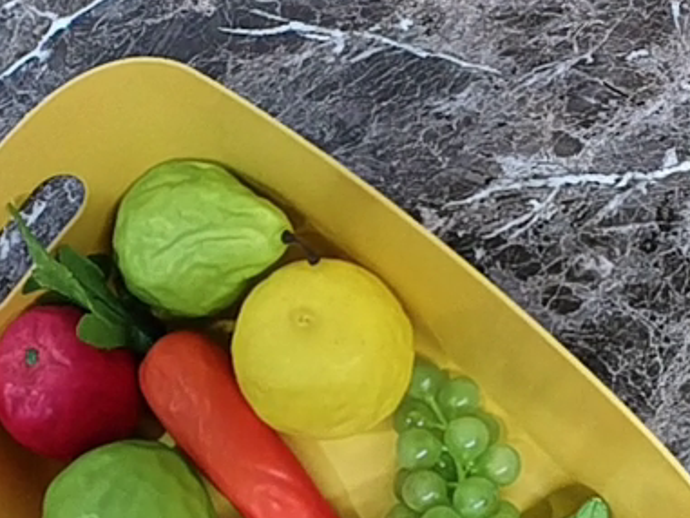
Q1. Where would you grab the carrot, its left or right side, to pull it out toward the nearest side edge of the image?
A1. Left.

Q2. Does the left half of the photo contain more or less of the carrot than the right half?
A2. More.

Q3. Would someone who claims the leaf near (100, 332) lies left of the image centre be mistaken?
A3. No.

